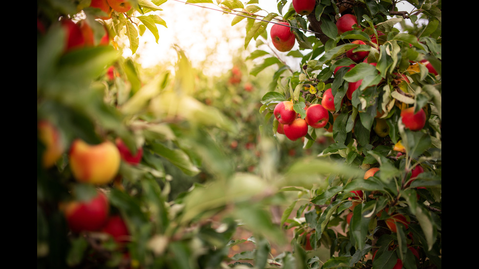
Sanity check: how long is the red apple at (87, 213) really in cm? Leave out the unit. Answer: 6.4
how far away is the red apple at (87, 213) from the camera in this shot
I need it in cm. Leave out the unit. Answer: 48.0
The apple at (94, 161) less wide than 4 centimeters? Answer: nope
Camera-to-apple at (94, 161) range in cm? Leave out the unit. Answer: 47.0
